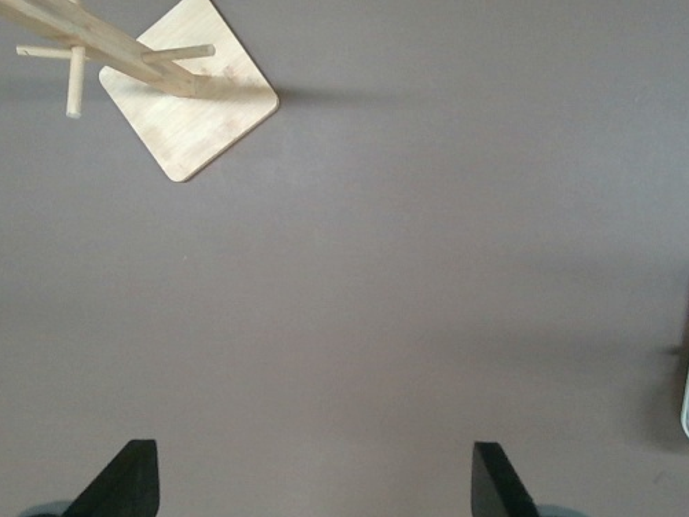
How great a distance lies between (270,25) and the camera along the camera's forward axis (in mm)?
610

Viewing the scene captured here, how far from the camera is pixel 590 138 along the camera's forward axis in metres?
0.587

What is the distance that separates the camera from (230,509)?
68.1 cm

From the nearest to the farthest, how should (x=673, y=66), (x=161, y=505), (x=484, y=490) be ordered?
1. (x=484, y=490)
2. (x=673, y=66)
3. (x=161, y=505)

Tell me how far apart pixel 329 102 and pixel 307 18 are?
0.315 feet

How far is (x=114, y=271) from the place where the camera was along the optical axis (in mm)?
662

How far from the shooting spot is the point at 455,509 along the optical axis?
2.130ft

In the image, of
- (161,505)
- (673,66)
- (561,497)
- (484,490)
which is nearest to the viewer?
(484,490)

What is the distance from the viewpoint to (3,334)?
687 mm

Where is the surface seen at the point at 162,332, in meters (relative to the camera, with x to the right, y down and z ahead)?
(-0.226, 0.092, 0.664)

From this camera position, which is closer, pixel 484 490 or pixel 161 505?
pixel 484 490

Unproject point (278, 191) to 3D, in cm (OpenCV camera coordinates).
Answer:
(-7.7, -7.8, 63.0)

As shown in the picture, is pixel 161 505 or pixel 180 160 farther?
pixel 161 505

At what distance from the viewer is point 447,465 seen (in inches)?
25.35

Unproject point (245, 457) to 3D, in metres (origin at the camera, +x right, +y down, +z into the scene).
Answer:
(-0.126, 0.252, 0.670)

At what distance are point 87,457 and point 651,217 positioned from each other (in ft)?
2.475

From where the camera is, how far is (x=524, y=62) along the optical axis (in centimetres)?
58.6

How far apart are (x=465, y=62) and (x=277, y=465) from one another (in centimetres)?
53.2

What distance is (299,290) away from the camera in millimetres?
640

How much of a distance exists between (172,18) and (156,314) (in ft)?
1.147

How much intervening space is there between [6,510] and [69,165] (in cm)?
47.8

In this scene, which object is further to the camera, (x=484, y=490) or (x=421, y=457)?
(x=421, y=457)

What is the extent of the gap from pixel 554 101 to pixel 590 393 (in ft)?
1.111
